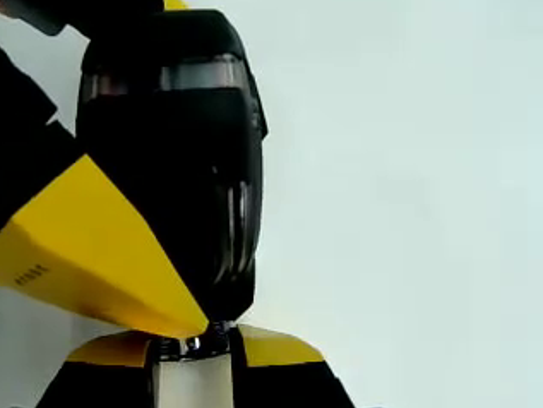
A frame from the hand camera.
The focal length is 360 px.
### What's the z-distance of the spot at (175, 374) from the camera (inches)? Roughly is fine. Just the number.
5

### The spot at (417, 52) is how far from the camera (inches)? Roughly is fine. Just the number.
9

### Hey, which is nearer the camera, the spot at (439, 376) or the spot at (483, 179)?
spot at (439, 376)

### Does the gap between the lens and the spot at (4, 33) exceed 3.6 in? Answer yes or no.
Yes

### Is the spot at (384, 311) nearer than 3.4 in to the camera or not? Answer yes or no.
No

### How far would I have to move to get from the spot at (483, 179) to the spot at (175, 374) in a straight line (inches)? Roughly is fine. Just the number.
7

